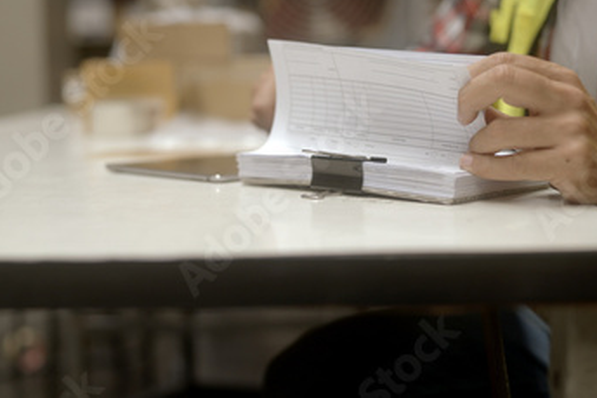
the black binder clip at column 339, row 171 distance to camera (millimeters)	911
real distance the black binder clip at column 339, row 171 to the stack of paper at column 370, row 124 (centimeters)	4.2
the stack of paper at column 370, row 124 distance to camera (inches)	35.9
